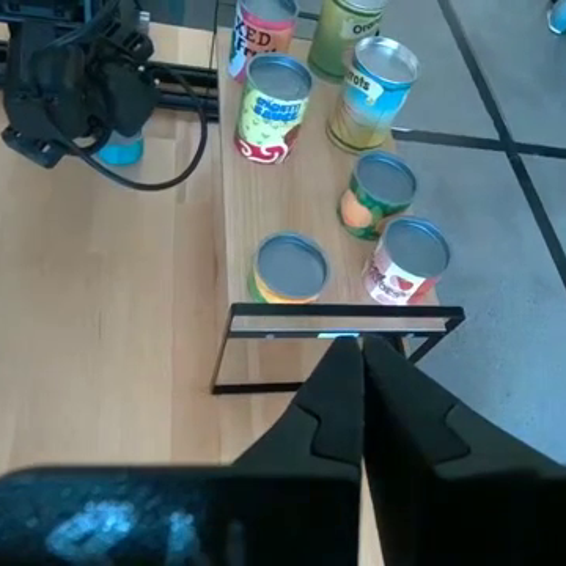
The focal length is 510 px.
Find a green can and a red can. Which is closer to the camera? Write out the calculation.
Green can: at (378, 197), depth ~ 45.2 cm
Red can: at (266, 30), depth ~ 52.1 cm
Depths: 45.2 < 52.1
Closer to the camera: green can
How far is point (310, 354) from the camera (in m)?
0.58
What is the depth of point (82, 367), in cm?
50.9
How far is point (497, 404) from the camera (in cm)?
160.0
